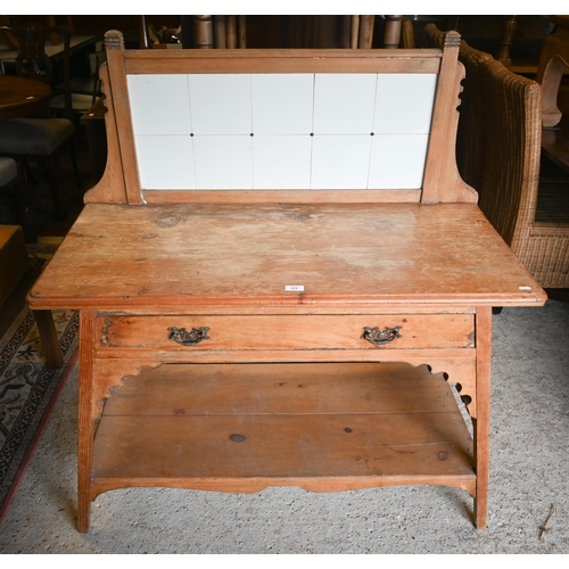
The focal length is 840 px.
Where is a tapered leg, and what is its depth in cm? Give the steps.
Location: (483, 411)
Edges: (480, 527), (485, 306)
Apparent size = sqrt((485 - 480)^2 + (527 - 306)^2) = 221 px
Real size: about 50.2 cm
Depth = focal length * real size / apparent size = 840 * 50.2 / 221 = 190.8 cm
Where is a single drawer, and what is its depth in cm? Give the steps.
Location: (283, 331)
Edges: (96, 335), (471, 331)
Apparent size = sqrt((471 - 96)^2 + (335 - 331)^2) = 375 px
Real size: about 82.2 cm
Depth = focal length * real size / apparent size = 840 * 82.2 / 375 = 184.1 cm
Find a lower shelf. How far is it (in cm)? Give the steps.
Location: (282, 428)
Edges: (98, 431), (467, 428)
Apparent size = sqrt((467 - 98)^2 + (431 - 428)^2) = 369 px
Real size: about 92.6 cm
Depth = focal length * real size / apparent size = 840 * 92.6 / 369 = 210.8 cm
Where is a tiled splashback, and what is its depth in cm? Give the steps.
Location: (280, 130)
Edges: (134, 132), (428, 130)
Apparent size = sqrt((428 - 134)^2 + (132 - 130)^2) = 294 px
Real size: about 71.9 cm
Depth = focal length * real size / apparent size = 840 * 71.9 / 294 = 205.4 cm
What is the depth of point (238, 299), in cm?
173.4
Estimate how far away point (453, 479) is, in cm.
199.0
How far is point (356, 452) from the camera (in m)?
2.036
